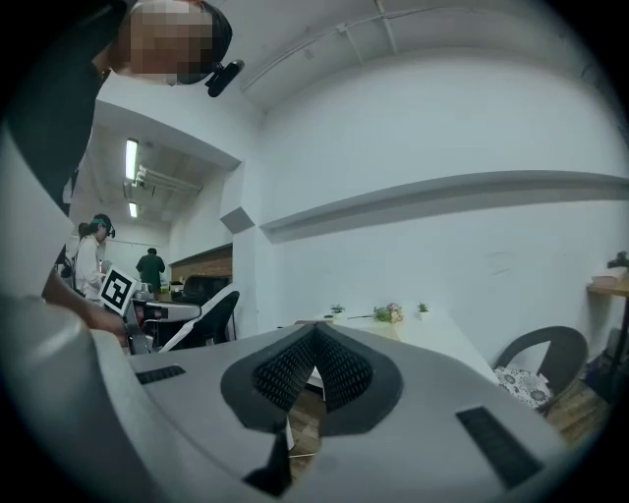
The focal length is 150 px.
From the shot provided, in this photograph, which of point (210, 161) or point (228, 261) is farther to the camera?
point (228, 261)

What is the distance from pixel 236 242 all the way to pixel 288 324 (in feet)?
3.051

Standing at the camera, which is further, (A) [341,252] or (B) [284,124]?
(B) [284,124]

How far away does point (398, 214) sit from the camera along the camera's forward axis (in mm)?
830

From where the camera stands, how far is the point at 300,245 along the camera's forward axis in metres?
1.196

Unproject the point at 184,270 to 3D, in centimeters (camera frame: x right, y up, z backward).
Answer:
(-339.3, -53.6, -309.3)

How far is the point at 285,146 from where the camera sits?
3.936 feet

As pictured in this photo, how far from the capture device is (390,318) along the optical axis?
0.690 m

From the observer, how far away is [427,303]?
27.49 inches

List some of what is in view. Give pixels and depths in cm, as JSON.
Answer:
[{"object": "table", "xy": [422, 330], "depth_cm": 54.7}]

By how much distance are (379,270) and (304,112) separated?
1.576 metres

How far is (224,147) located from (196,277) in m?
1.154

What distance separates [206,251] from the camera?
2.010 m

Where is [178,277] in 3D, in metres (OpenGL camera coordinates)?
(-4.094, -0.825, -3.473)

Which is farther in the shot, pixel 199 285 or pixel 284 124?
pixel 284 124

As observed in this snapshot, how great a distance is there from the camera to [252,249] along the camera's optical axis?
122.6 cm

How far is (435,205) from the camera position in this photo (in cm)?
71.4

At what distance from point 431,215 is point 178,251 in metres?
4.962
